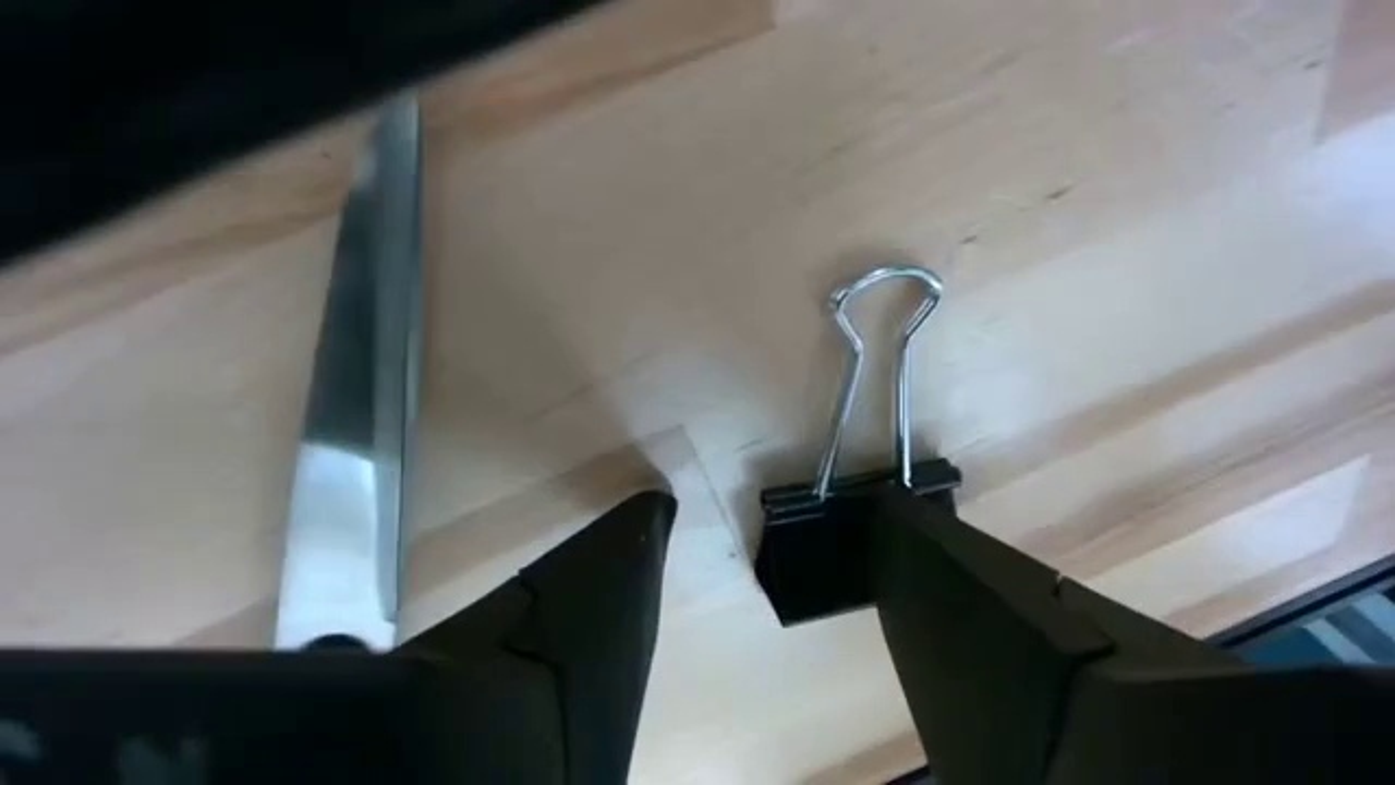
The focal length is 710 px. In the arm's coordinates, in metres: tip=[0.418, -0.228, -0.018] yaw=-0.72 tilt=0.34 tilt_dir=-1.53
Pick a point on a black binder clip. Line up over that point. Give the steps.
Black binder clip: pixel (851, 548)
Going straight down, the gripper lands at: (767, 521)
Gap right in the image ≈ 0.011 m
Gap up in the image ≈ 0.000 m
Image right, in the arm's axes = (cos(yaw), sin(yaw)) = (cos(-0.72), sin(-0.72)) = (0.752, -0.659)
Image up, in the arm's axes = (-sin(yaw), cos(yaw)) = (0.659, 0.752)
Move = gap right × image right + gap up × image up = 0.011 × (0.752, -0.659) + 0.000 × (0.659, 0.752) = (0.008, -0.007) m
New position = tip + move = (0.418, -0.228) + (0.008, -0.007) = (0.426, -0.235) m
Length of the move = √(0.008² + (-0.007)²) = 0.011 m
Lined up before the move (within 0.02 m)? 0.011 < 0.02, so yes
